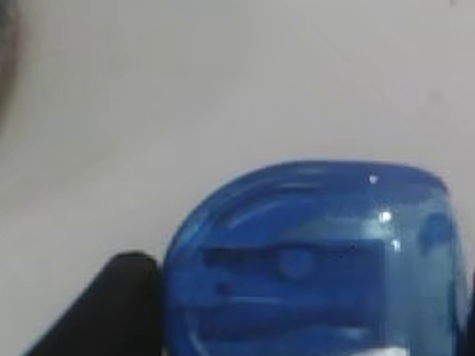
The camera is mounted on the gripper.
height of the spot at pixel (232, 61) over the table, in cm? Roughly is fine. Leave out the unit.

0

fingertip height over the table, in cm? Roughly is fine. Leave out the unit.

2

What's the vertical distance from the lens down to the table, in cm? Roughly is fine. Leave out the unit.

14

